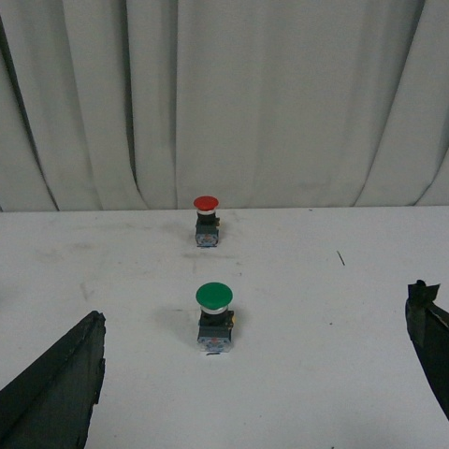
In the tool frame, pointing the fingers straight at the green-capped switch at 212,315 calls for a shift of 0.8 cm to the left and 20.2 cm down.
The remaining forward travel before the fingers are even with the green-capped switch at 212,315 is 21.4 cm.
